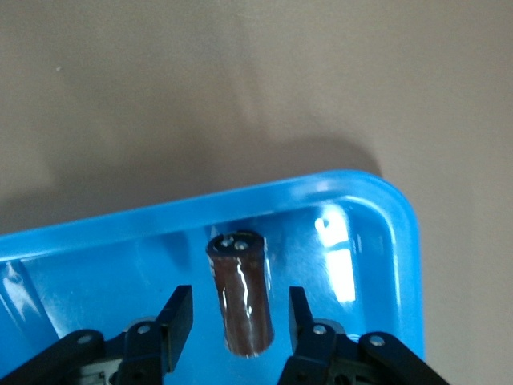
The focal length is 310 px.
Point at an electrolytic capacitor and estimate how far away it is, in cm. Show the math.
Location: (240, 293)
Edges: (233, 233), (246, 357)
Apparent size = sqrt((246 - 233)^2 + (357 - 233)^2) = 125 px
True size ≈ 6.2 cm
Distance = focal length * true size / apparent size = 310 * 6.2 / 125 = 15.4 cm
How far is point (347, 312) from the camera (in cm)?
18.8
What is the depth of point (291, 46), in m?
0.143
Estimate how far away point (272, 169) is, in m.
0.162
